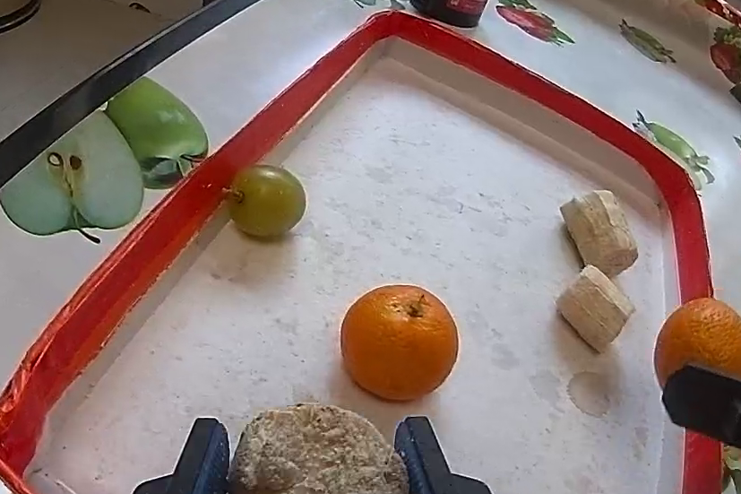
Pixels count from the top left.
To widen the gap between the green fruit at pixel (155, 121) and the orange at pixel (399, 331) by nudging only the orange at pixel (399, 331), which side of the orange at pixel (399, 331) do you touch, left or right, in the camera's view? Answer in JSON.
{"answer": "left"}
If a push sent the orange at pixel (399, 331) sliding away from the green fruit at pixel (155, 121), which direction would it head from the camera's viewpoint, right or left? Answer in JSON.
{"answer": "right"}
